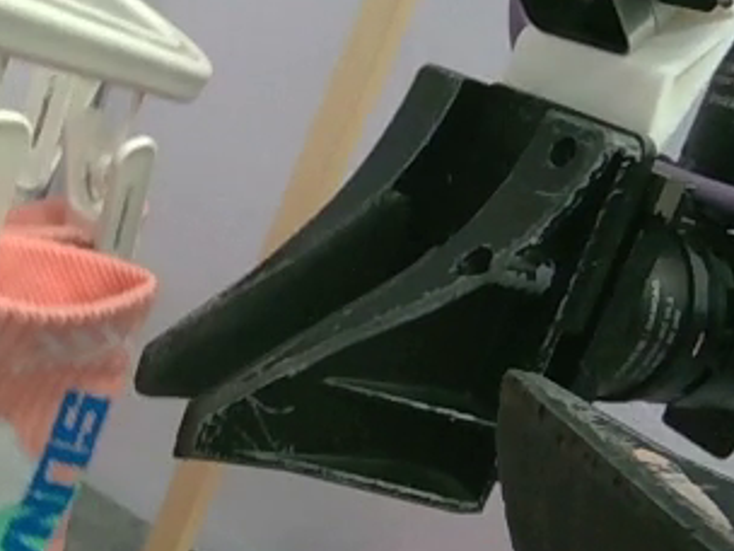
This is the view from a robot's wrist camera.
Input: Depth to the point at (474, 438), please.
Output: 27.1 centimeters
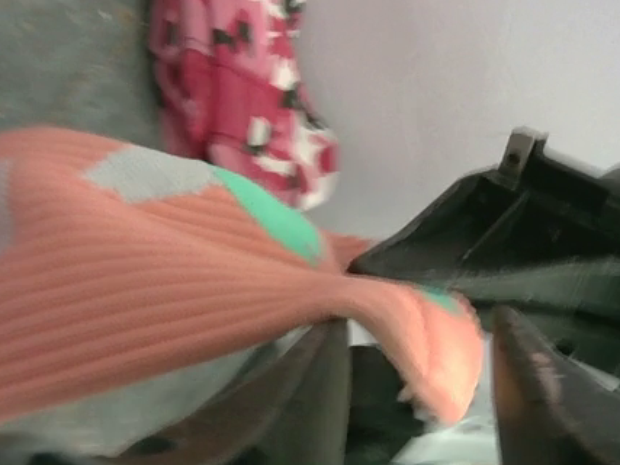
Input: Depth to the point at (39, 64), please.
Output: 37.1 centimeters
